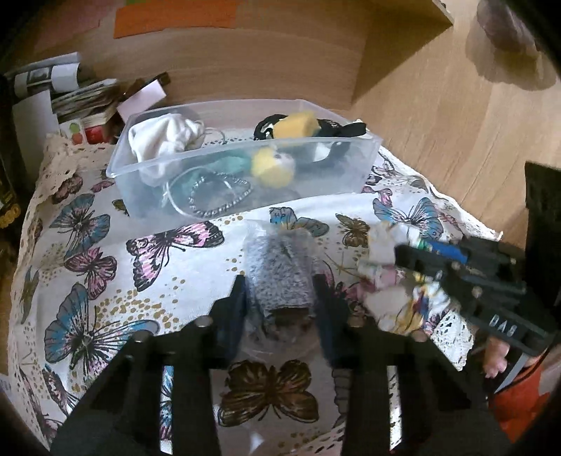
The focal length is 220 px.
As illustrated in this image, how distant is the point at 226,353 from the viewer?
0.211 feet

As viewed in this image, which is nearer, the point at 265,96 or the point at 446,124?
the point at 446,124

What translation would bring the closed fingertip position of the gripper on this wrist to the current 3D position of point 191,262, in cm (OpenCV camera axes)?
(-6.5, -0.9, 1.6)

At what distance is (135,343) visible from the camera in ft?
0.188

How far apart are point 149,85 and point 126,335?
0.986 feet

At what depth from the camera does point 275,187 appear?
0.186m

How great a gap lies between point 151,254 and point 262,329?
101mm

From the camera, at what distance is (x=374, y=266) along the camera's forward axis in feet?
0.427

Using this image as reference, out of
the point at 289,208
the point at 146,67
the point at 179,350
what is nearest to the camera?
the point at 179,350

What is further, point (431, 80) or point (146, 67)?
point (431, 80)

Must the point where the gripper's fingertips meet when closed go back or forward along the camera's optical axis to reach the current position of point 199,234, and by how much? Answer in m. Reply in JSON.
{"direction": "forward", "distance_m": 0.028}

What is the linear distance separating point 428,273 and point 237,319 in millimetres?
120

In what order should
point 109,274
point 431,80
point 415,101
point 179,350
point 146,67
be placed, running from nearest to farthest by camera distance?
1. point 179,350
2. point 109,274
3. point 146,67
4. point 431,80
5. point 415,101

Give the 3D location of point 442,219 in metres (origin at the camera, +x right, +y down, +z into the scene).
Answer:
(0.217, -0.010, 0.230)

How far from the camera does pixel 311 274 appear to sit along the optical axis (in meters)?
0.110

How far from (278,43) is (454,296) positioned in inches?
17.73

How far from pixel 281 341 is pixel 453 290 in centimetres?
10.8

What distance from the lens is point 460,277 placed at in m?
0.093

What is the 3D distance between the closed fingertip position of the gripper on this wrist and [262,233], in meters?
0.033

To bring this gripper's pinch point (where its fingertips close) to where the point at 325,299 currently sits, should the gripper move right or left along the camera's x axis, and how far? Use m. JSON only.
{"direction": "right", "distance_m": 0.021}

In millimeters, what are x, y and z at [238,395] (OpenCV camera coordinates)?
(-22, 87, 85)

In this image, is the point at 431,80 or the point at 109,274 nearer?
the point at 109,274

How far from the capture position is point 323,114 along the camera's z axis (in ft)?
0.877

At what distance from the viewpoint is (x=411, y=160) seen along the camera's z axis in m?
0.370

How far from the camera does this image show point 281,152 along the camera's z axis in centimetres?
16.2

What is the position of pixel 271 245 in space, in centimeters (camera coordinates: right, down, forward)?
(-0.5, 1.1, 12.3)

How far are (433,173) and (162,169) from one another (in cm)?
43.3
